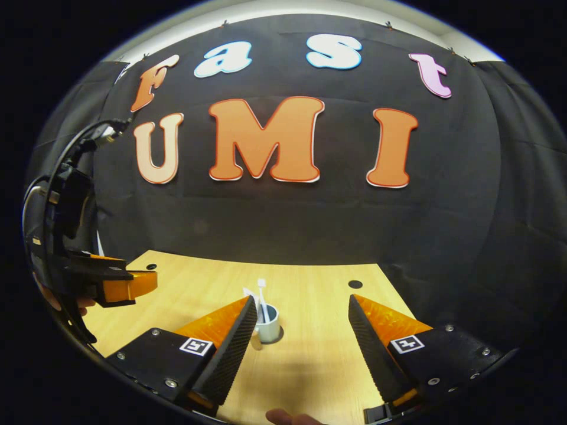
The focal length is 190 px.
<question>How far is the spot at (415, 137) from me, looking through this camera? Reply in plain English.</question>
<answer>I'd say 480 mm.</answer>
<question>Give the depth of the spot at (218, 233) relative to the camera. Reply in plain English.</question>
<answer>The depth is 727 mm.</answer>
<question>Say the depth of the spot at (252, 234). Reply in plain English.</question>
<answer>The depth is 707 mm.</answer>
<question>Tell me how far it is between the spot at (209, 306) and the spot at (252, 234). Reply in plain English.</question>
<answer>Close to 342 mm.</answer>
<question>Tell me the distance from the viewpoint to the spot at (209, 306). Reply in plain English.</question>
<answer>Close to 486 mm.</answer>
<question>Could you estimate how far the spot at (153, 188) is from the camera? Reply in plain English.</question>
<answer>Approximately 678 mm.</answer>
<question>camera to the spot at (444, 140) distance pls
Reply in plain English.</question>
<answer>Looks like 452 mm.</answer>
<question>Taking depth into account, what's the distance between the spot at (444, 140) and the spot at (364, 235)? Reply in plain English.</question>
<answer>They're about 531 mm apart.</answer>
